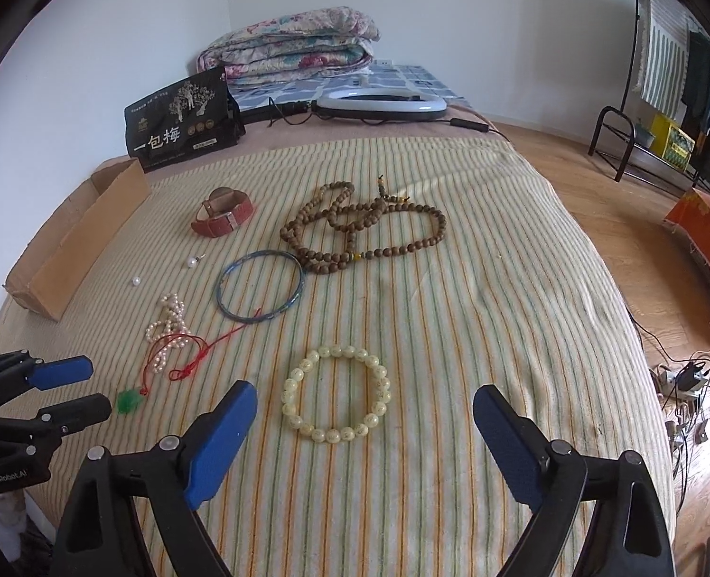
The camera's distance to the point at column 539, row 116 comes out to 133.9 centimeters.
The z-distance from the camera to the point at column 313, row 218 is 25.8 centimeters.
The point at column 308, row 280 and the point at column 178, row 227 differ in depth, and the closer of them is the point at column 308, row 280.
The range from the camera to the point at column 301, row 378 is 16.4 centimeters.
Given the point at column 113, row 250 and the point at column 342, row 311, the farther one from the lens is the point at column 113, row 250.
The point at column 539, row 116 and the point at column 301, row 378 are 203.0 centimeters apart.
